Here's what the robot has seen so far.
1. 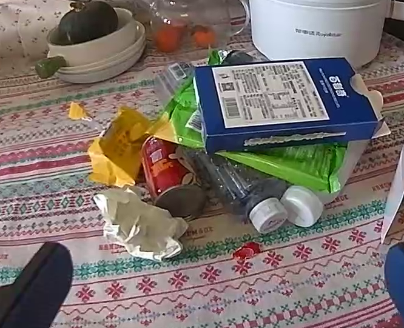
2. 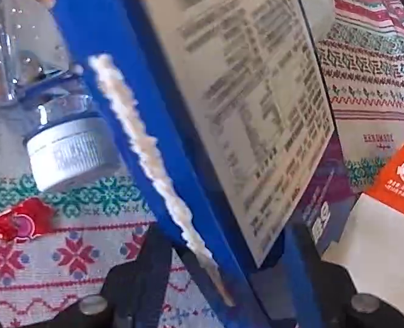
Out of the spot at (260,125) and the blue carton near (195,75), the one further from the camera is the spot at (260,125).
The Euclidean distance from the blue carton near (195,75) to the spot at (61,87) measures 0.045 metres.
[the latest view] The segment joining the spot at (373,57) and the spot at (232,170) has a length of 0.262 metres.
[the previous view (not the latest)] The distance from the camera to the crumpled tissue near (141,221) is 0.289 metres.
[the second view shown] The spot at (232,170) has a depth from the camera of 0.097 metres.
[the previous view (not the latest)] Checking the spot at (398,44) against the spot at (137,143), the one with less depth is the spot at (137,143).
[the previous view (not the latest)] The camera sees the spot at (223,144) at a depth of 0.305 metres.
